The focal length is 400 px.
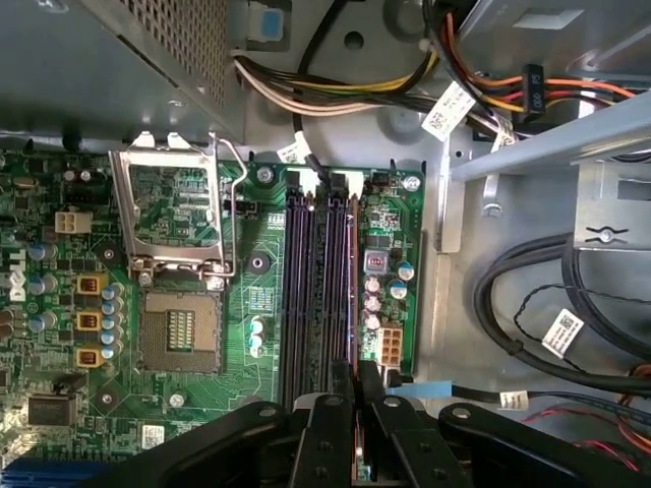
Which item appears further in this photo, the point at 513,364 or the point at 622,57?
the point at 513,364

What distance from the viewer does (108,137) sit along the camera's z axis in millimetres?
202

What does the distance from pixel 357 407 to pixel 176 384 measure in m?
0.115

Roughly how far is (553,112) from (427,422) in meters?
0.158

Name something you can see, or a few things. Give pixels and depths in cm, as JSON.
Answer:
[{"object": "open processor socket", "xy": [179, 264], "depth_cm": 19.5}, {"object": "motherboard", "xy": [244, 304], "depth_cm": 20.3}]

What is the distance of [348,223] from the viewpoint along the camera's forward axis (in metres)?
0.191

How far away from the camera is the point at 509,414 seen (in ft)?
0.734

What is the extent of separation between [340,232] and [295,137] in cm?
5.5

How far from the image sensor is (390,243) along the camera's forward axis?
200 millimetres

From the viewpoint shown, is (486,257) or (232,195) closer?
(232,195)

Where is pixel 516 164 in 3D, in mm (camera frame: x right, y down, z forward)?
(62, -28, 131)

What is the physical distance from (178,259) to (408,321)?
0.118 metres

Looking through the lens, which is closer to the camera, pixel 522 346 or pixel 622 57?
pixel 622 57

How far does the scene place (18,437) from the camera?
20.8 centimetres

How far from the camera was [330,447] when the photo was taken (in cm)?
8.8

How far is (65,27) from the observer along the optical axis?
0.256 ft

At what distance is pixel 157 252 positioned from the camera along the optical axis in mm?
194

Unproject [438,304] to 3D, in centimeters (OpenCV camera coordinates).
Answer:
(6.1, 3.0, 21.6)
